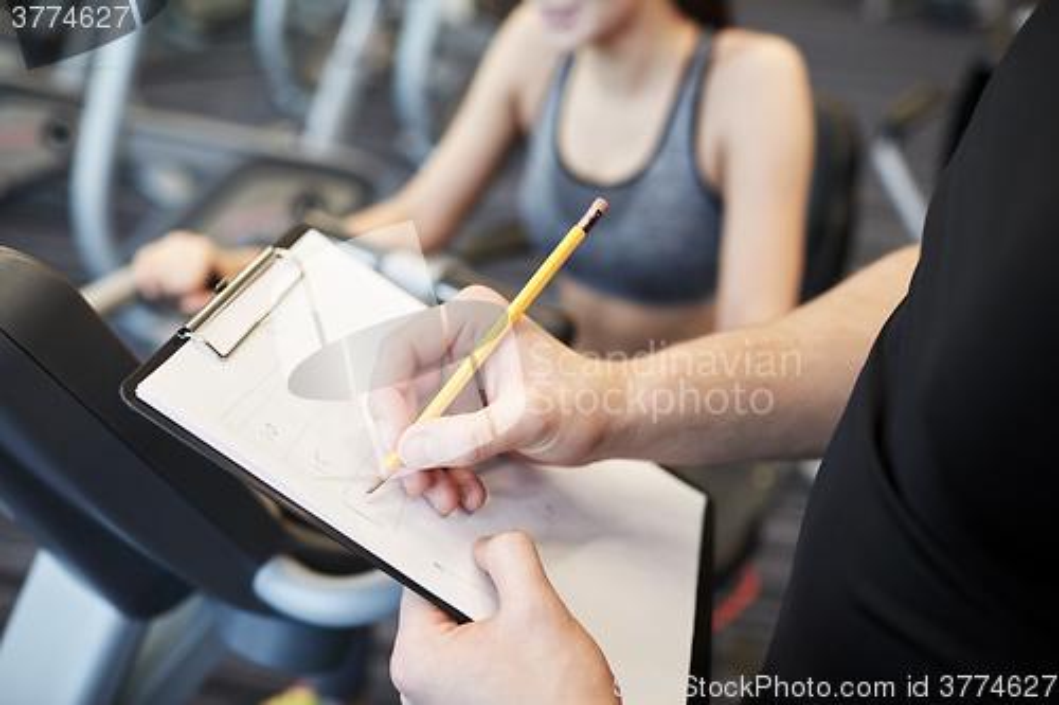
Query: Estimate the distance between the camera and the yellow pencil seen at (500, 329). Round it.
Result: roughly 47 cm
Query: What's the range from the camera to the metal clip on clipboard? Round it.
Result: roughly 45 cm
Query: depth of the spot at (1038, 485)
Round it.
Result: roughly 34 cm
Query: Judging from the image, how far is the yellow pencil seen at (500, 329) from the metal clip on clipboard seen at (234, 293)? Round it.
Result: roughly 13 cm
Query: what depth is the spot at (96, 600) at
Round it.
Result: roughly 55 cm
